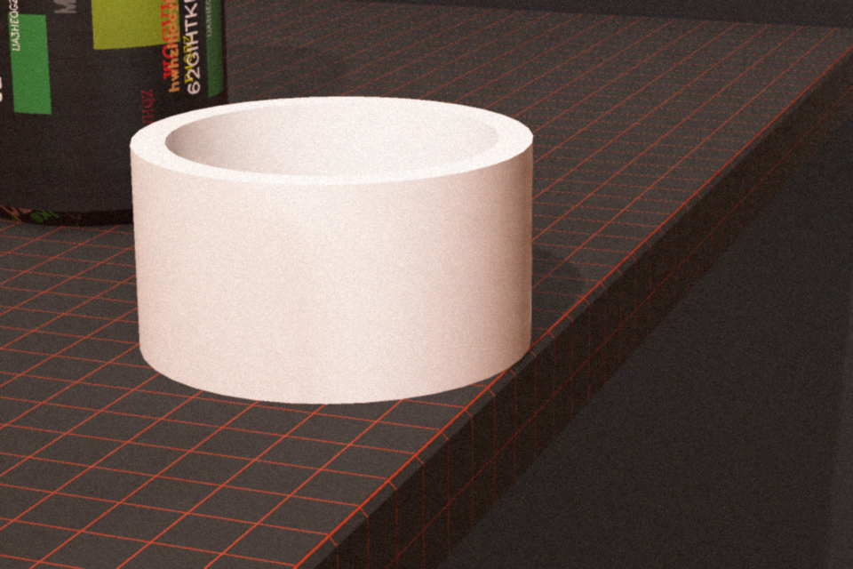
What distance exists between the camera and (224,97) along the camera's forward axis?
23.59 inches

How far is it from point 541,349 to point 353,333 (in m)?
0.06

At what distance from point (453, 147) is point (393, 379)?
0.258ft

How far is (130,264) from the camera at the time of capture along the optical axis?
54.5 centimetres

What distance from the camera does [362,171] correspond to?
511mm

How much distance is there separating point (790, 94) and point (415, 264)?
1.156 ft

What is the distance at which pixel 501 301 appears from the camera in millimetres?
455

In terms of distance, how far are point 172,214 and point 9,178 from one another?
148 millimetres

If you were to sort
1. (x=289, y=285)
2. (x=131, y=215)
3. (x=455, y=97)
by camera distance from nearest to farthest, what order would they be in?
(x=289, y=285), (x=131, y=215), (x=455, y=97)

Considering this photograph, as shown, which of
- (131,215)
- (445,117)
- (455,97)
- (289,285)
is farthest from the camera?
(455,97)

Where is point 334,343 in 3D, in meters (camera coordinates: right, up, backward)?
(-0.019, -0.012, -0.437)

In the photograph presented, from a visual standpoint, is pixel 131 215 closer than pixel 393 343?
No

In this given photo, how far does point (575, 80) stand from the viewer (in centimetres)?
78.3

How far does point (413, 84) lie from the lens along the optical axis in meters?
0.78

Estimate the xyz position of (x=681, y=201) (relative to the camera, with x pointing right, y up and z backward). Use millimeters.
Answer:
(75, 24, -605)

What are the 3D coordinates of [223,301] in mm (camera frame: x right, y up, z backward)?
(-43, -4, -440)

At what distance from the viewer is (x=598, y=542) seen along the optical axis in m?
1.00

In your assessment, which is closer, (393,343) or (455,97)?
(393,343)

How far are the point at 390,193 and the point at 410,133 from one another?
77mm

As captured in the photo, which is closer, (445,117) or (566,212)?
(445,117)

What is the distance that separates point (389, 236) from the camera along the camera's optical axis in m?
0.43

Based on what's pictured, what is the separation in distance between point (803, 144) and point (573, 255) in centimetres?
23.9

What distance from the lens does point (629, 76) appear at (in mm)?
791
